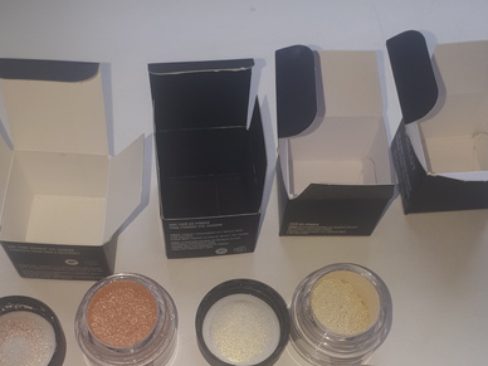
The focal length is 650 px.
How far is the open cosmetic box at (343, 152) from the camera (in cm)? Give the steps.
Opposite edges: (333, 51), (337, 236)
True size ≈ 7.3 cm
Apparent size = √((337 − 333)² + (236 − 51)²) = 185 px
Distance = focal length × true size ÷ apparent size = 650 × 7.3 ÷ 185 = 25.6 cm
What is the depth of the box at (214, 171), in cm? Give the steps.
Opposite edges: (203, 61), (219, 256)
True size ≈ 7.5 cm
Apparent size = √((219 − 203)² + (256 − 61)²) = 196 px
Distance = focal length × true size ÷ apparent size = 650 × 7.5 ÷ 196 = 24.9 cm
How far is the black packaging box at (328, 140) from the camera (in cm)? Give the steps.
Opposite edges: (334, 51), (337, 237)
True size ≈ 7.3 cm
Apparent size = √((337 − 334)² + (237 − 51)²) = 186 px
Distance = focal length × true size ÷ apparent size = 650 × 7.3 ÷ 186 = 25.5 cm
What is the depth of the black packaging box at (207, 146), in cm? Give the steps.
Opposite edges: (204, 61), (219, 256)
True size ≈ 7.5 cm
Apparent size = √((219 − 204)² + (256 − 61)²) = 196 px
Distance = focal length × true size ÷ apparent size = 650 × 7.5 ÷ 196 = 24.9 cm
